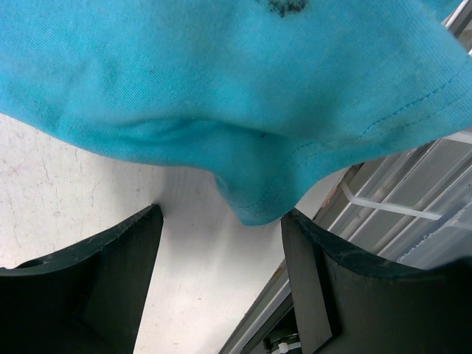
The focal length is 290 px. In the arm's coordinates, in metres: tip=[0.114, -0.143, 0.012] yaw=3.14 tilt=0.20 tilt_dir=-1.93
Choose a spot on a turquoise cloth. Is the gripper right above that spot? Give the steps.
Turquoise cloth: pixel (271, 95)
Where the gripper would land: (219, 208)
Error right in the image ≈ 0.017 m
Error up in the image ≈ 0.070 m
Image right, in the arm's axes = (cos(yaw), sin(yaw)) = (cos(3.14), sin(3.14)) = (-1.000, 0.002)
Image up, in the arm's axes = (-sin(yaw), cos(yaw)) = (-0.002, -1.000)
Move = error right · image right + error up · image up = 0.017 · (-1.000, 0.002) + 0.070 · (-0.002, -1.000) = (-0.017, -0.070) m
Goal = tip + move = (0.114, -0.143) + (-0.017, -0.070) = (0.097, -0.213) m
Length of the move = √((-0.017)² + (-0.070)²) = 0.072 m
Lined up (within 0.02 m)? 0.072 ≥ 0.02, so no
